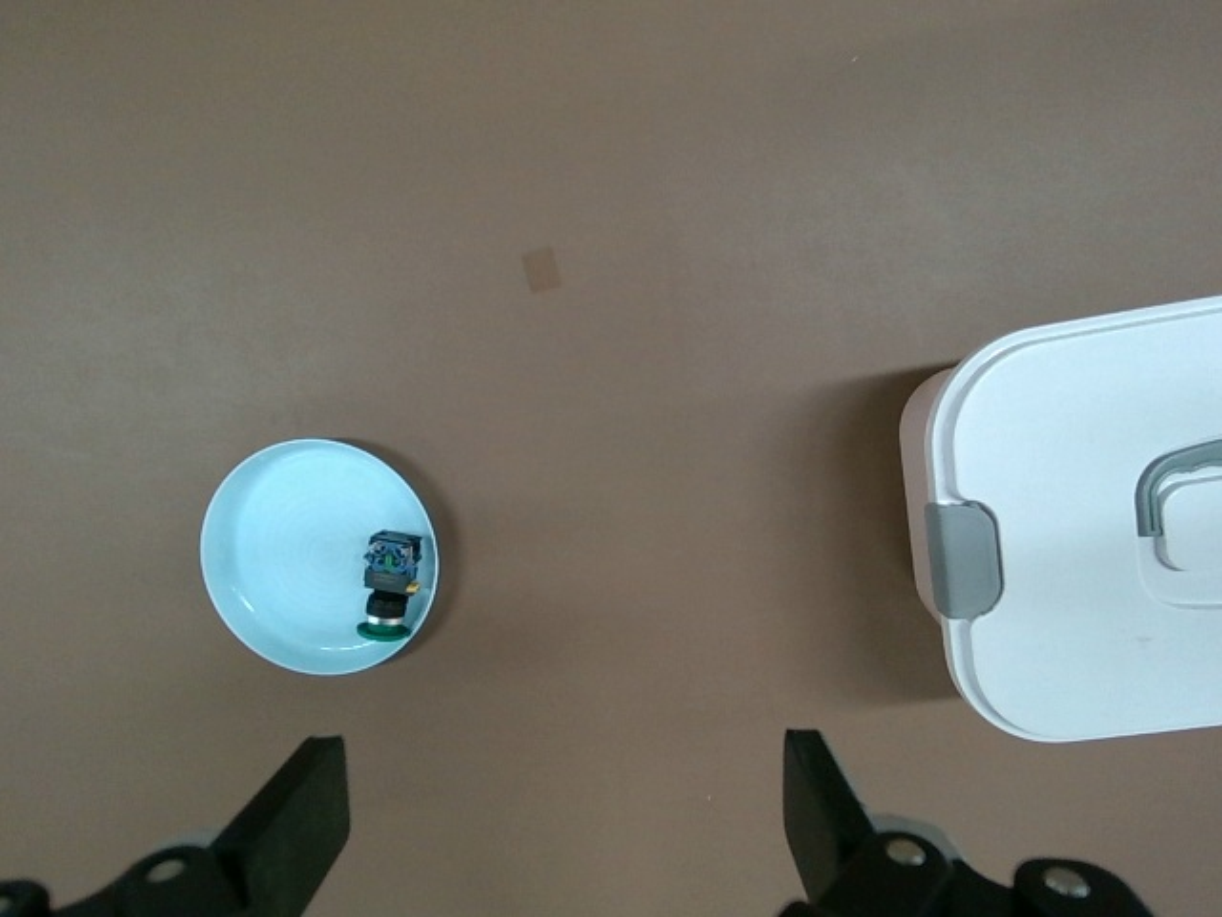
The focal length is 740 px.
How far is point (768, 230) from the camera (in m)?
0.54
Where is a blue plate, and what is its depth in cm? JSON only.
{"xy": [294, 514], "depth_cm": 57.6}
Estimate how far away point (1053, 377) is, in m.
0.39
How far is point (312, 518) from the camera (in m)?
0.58
